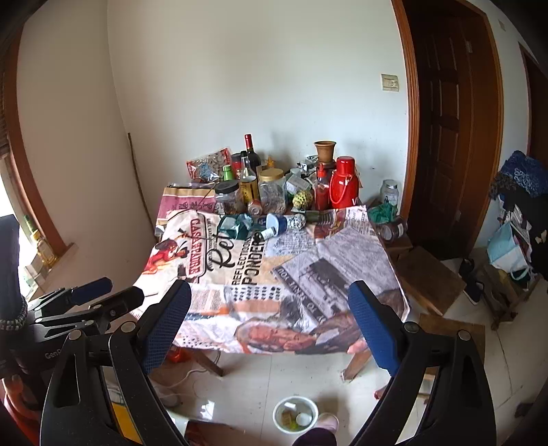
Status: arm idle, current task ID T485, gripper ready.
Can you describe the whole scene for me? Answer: A table covered with a printed cloth stands against a plain white wall, with bottles, jars and other items crowded along its back edge. A dark wooden door is to the right, and black gripper parts show in the foreground. The floor is pale tile, with a small bowl on it in front of the table.
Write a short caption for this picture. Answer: Cluttered table against a white wall
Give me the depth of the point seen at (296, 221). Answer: 66.4 centimetres
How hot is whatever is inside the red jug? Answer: I can't tell the temperature of its contents from a photo.
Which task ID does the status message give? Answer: T485
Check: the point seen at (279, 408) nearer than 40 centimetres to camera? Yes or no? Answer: no
